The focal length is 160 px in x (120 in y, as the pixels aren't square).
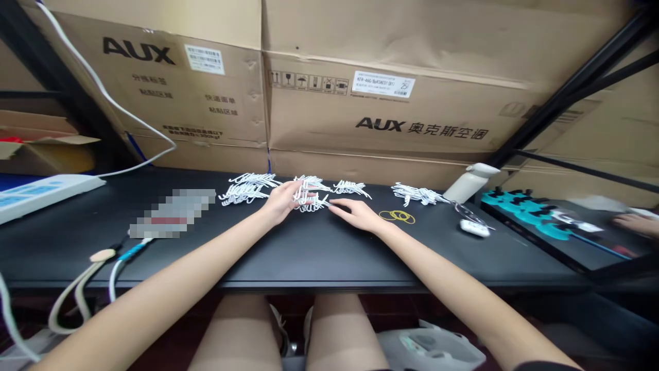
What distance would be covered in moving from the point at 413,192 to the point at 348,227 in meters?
0.304

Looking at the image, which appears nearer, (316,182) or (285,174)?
(316,182)

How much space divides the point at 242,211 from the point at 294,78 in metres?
0.438

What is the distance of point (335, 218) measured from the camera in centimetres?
37.7

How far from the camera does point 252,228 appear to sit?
0.266 metres

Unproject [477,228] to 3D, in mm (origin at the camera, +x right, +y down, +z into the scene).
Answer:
(370, 140, 403)

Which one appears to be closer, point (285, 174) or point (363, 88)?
point (363, 88)

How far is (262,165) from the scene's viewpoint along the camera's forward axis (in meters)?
0.525

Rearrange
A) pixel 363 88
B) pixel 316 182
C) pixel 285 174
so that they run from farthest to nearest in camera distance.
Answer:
pixel 285 174, pixel 316 182, pixel 363 88

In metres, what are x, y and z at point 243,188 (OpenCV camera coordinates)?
(-0.217, 0.007, 0.411)

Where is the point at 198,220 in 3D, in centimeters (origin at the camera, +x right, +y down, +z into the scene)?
(-30.4, 10.5, 37.6)

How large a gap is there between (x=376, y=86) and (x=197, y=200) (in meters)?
0.546

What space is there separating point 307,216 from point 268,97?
39.6 cm

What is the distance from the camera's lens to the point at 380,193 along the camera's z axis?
1.735 feet

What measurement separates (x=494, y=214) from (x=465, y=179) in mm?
210

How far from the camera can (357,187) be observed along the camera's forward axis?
51.9cm

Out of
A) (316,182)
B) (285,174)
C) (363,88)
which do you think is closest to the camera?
(363,88)

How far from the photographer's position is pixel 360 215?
1.100 feet

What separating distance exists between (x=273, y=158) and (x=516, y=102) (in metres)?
0.683

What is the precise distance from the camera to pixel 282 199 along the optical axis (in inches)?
11.95

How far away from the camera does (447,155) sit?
53.7 cm

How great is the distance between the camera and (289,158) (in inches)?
20.30

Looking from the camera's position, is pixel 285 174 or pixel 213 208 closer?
pixel 213 208
